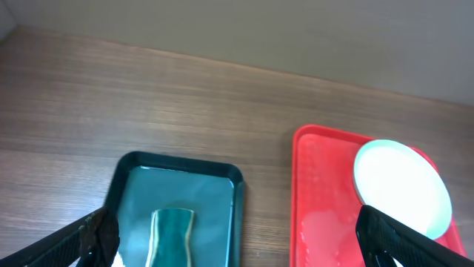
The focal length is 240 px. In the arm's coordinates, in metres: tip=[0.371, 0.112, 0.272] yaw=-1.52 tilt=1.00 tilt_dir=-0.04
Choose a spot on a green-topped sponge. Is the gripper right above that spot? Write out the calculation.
Green-topped sponge: at (172, 219)
Spot straight below the gripper: (205, 260)
Error right in the picture ≈ -0.050 m
Error up in the picture ≈ 0.048 m
Picture right, in the arm's axes = (cos(yaw), sin(yaw)) = (cos(-1.52), sin(-1.52)) = (0.051, -0.999)
Picture up, in the arm's axes = (-sin(yaw), cos(yaw)) = (0.999, 0.051)
Move = error right × picture right + error up × picture up = -0.050 × (0.051, -0.999) + 0.048 × (0.999, 0.051) = (0.045, 0.052) m
Target = tip + move = (0.371, 0.112) + (0.045, 0.052) = (0.416, 0.164) m
Distance to move = √(0.045² + 0.052²) = 0.069 m
Lined up (within 0.02 m)? 0.069 ≥ 0.02, so no
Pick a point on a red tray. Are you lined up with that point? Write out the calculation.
Red tray: at (326, 204)
Spot straight below the gripper: (205, 260)
Error right in the picture ≈ 0.199 m
Error up in the picture ≈ 0.089 m
Picture right, in the arm's axes = (cos(yaw), sin(yaw)) = (cos(-1.52), sin(-1.52)) = (0.051, -0.999)
Picture up, in the arm's axes = (-sin(yaw), cos(yaw)) = (0.999, 0.051)
Move = error right × picture right + error up × picture up = 0.199 × (0.051, -0.999) + 0.089 × (0.999, 0.051) = (0.099, -0.194) m
Target = tip + move = (0.371, 0.112) + (0.099, -0.194) = (0.470, -0.082) m
Distance to move = √(0.099² + (-0.194)²) = 0.218 m
Lined up (within 0.02 m)? 0.218 ≥ 0.02, so no
